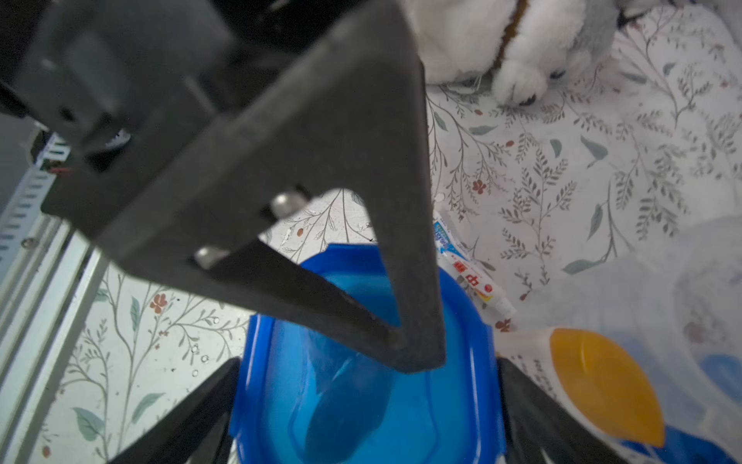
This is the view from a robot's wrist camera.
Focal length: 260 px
<question>So is the blue lid closer to the fingertips, or the toothpaste tube? Answer in JSON.</question>
<answer>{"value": "blue lid"}</answer>
